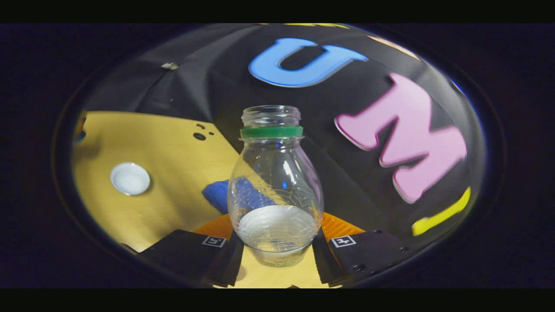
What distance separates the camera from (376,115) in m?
0.281

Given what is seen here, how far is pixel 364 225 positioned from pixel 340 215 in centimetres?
10.9

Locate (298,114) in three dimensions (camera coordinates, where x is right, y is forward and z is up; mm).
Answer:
(12, 82, 32)

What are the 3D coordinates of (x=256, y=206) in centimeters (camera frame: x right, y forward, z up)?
(-1.3, 7.6, -3.2)

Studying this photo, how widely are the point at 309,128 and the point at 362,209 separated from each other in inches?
13.47

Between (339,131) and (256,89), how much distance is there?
1.054 feet

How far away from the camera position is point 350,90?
0.960 feet

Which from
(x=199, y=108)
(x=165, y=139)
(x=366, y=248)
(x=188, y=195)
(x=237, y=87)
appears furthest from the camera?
(x=199, y=108)

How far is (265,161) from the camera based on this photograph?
3.03 inches

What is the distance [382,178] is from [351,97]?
0.899 ft

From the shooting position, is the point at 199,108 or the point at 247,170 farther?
the point at 199,108

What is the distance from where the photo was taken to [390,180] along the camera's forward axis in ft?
0.993

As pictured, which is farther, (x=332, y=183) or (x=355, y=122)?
(x=332, y=183)

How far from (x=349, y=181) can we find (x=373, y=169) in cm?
8.4

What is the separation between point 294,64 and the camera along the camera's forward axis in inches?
12.65

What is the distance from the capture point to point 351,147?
1.128 feet

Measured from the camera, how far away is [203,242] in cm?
6.5

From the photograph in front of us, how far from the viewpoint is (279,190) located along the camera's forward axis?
0.076 m

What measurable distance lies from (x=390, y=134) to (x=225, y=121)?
605mm

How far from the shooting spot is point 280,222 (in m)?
0.076

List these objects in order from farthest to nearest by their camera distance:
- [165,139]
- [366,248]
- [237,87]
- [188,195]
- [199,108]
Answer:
[199,108] > [237,87] > [165,139] > [188,195] > [366,248]

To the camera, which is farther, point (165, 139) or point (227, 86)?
point (227, 86)

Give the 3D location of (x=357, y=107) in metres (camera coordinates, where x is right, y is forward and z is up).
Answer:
(0.210, 0.300, 0.156)
